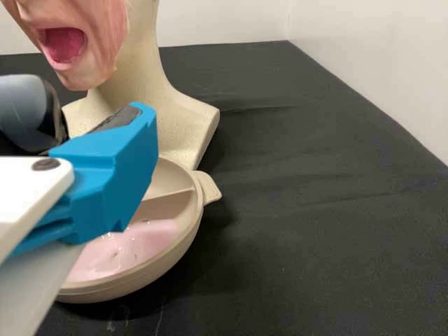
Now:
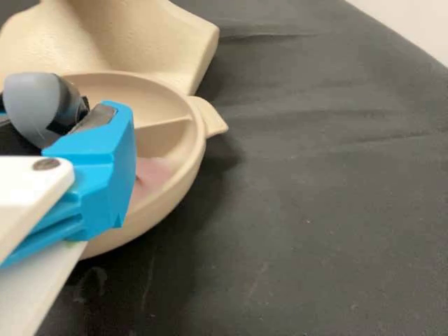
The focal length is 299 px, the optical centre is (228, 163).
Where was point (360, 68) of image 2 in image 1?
[339, 135]
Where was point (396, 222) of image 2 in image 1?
[354, 269]
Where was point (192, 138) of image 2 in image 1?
[194, 205]
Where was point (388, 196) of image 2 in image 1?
[350, 248]
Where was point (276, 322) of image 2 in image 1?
out of view
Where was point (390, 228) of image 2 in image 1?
[349, 274]
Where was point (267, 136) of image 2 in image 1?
[256, 198]
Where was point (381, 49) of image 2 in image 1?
[358, 117]
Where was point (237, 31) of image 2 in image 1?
[238, 104]
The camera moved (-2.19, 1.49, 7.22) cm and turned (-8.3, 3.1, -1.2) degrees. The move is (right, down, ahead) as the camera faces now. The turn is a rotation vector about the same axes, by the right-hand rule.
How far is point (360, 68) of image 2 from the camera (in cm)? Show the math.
Match in image 1: (339, 135)
Lens distortion: small
Corrected for the turn = (339, 135) rotated by (8.3, -3.1, 1.2) degrees = (324, 94)
Parallax in x = 324 - 360 = -36 px
Pixels from centre = 324 - 228 = 96 px
Depth = (focal length · move right - pixels from centre · move ahead) / parallax = (299 · (-2.19) - 96 · 7.22) / (-36) = (-654.81 - 693.12) / (-36) = -1347.93 / (-36) = 37.4 cm
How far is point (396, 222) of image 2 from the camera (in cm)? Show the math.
Match in image 1: (354, 269)
Lens distortion: small
Corrected for the turn = (354, 269) rotated by (8.3, -3.1, 1.2) degrees = (329, 223)
Parallax in x = 329 - 396 = -67 px
Pixels from centre = 329 - 228 = 101 px
Depth = (focal length · move right - pixels from centre · move ahead) / parallax = (299 · (-2.19) - 101 · 7.22) / (-67) = (-654.81 - 729.22) / (-67) = -1384.03 / (-67) = 20.7 cm
